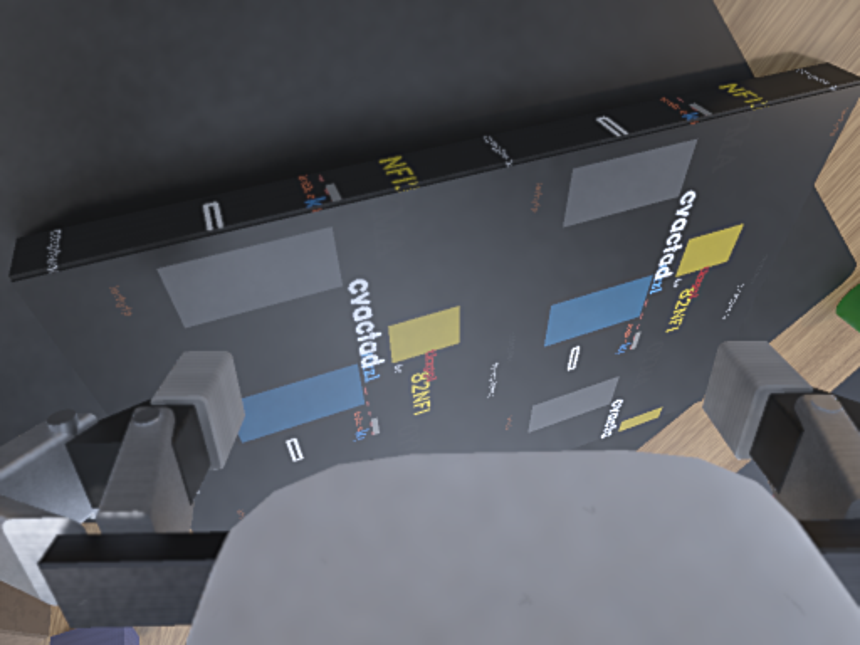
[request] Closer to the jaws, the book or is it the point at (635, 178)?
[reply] The book.
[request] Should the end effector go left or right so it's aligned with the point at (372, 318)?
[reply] Left.
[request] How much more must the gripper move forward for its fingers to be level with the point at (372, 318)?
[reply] 4.3 centimeters.
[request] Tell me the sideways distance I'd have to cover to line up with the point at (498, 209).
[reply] Right 0.9 centimeters.
